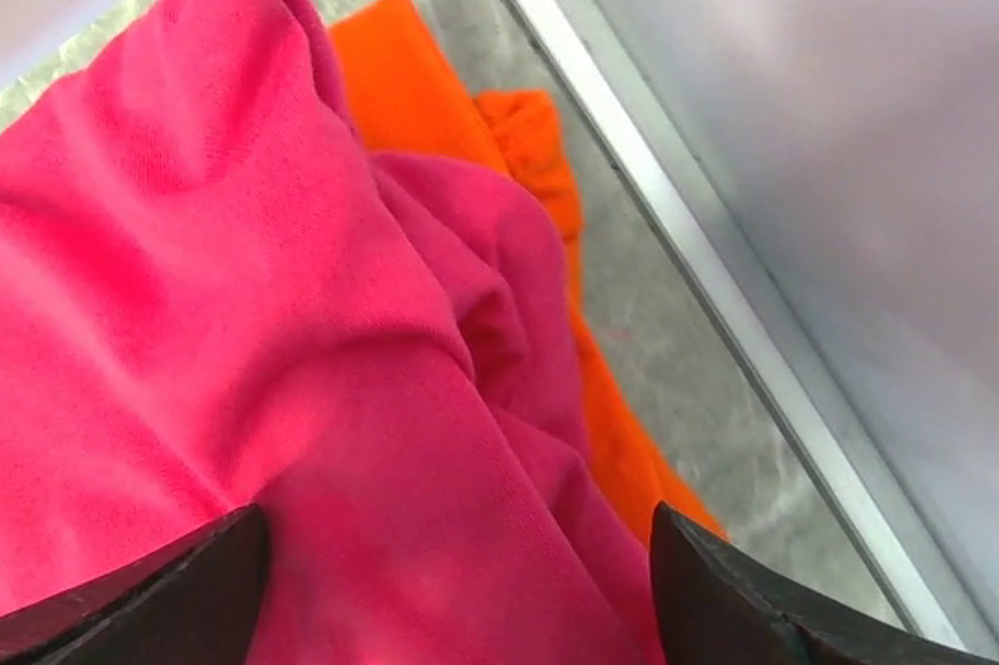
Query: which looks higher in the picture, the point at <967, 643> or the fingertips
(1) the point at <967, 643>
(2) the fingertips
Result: (2)
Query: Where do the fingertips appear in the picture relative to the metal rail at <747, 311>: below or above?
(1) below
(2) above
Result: (1)
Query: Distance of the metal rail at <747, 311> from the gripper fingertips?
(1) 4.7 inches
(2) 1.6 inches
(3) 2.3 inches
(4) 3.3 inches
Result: (1)
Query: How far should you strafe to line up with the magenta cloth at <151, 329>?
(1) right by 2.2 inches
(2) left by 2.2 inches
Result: (2)
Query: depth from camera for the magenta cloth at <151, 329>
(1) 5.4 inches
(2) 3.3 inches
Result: (1)
